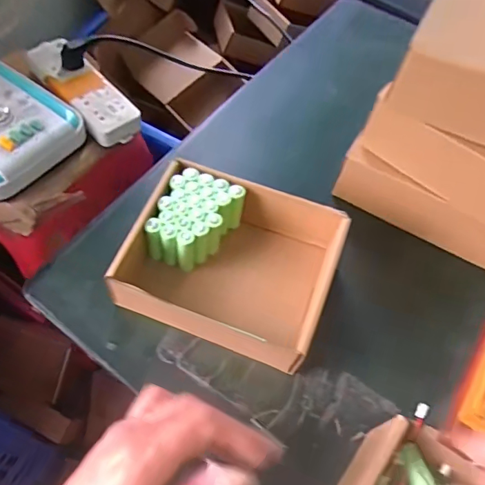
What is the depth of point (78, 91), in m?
0.720
